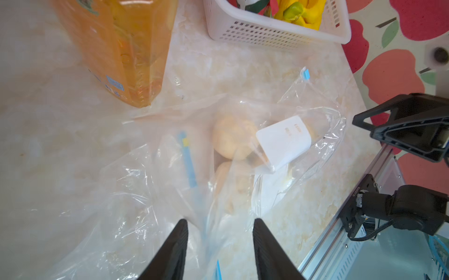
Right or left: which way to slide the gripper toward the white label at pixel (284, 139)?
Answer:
right
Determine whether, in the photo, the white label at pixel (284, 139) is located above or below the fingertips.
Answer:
above
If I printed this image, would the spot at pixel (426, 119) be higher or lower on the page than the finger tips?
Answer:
higher
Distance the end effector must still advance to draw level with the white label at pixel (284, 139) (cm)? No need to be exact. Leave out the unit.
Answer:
11
